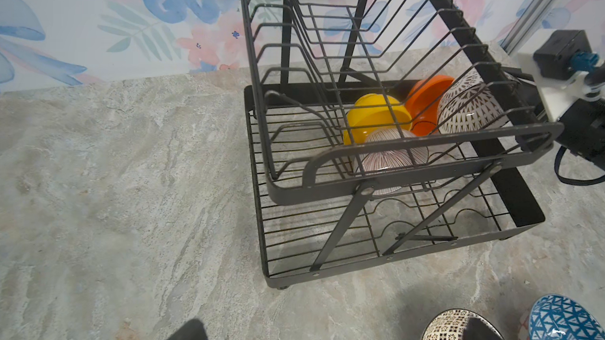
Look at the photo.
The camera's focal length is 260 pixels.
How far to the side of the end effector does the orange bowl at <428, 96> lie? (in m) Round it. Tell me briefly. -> It comes to 0.17 meters to the right.
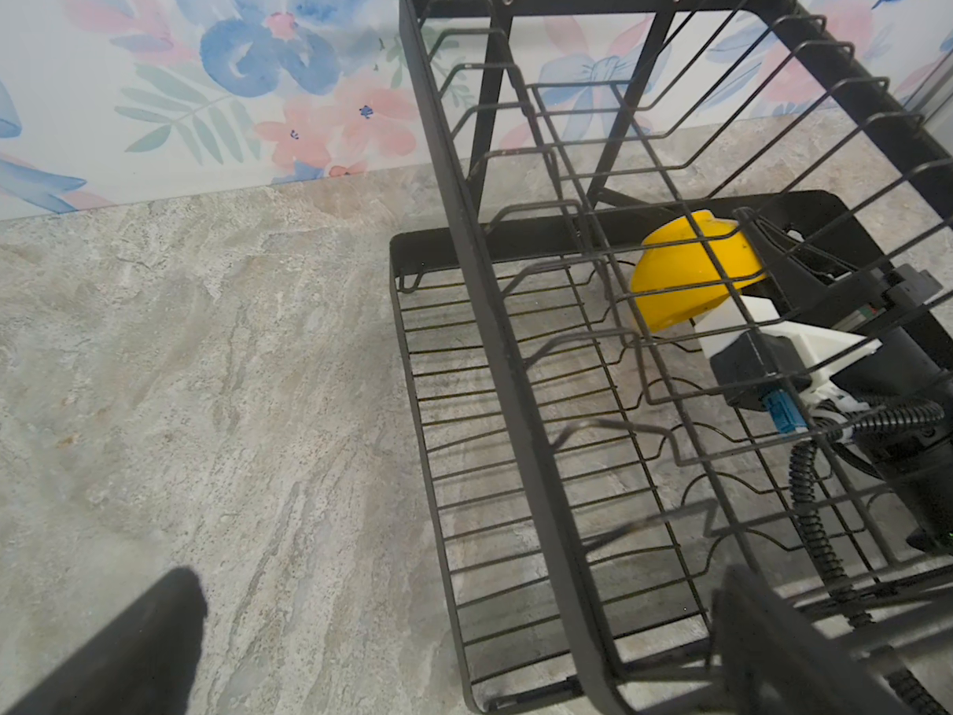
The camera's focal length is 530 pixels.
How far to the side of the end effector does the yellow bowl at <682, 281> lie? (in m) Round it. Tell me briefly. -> It comes to 0.15 meters to the right.
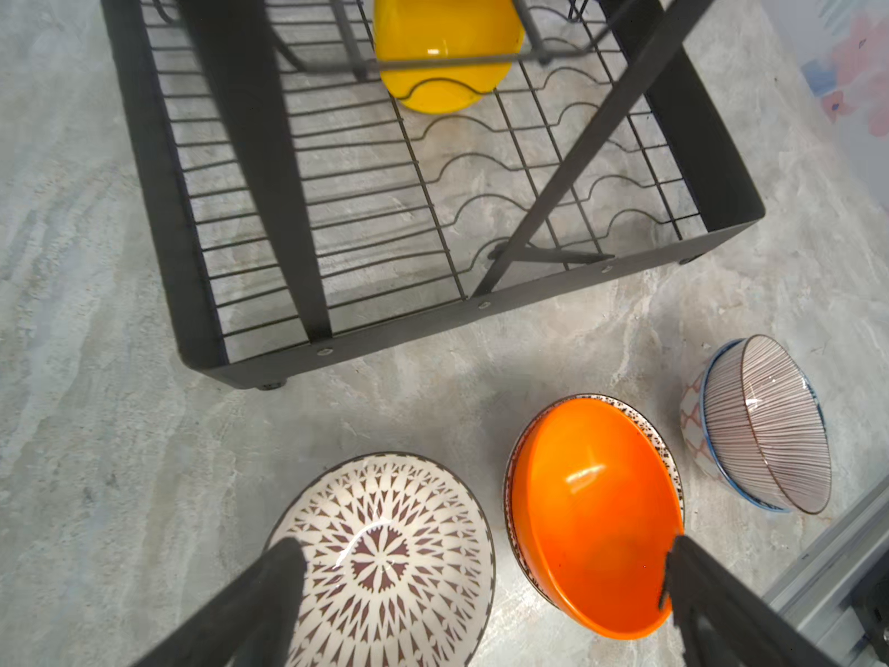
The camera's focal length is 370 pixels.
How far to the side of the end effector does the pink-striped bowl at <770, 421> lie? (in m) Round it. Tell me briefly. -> It comes to 0.24 meters to the right.
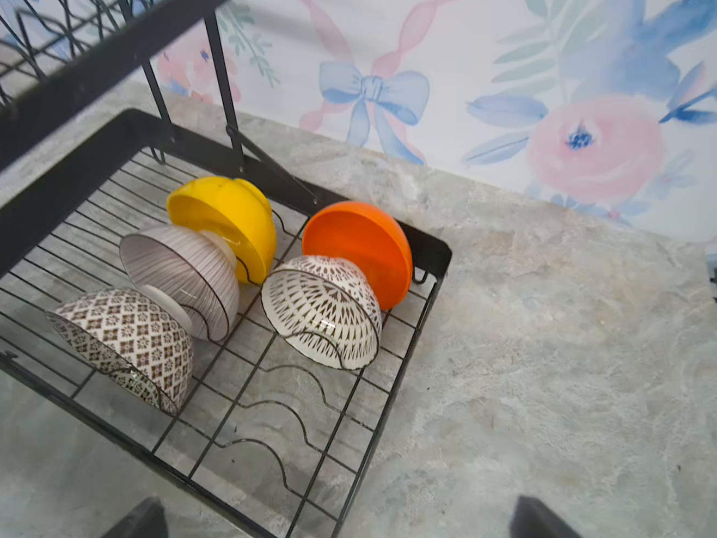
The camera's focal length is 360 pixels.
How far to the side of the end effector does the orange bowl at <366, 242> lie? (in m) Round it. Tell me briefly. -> It comes to 0.03 meters to the right.
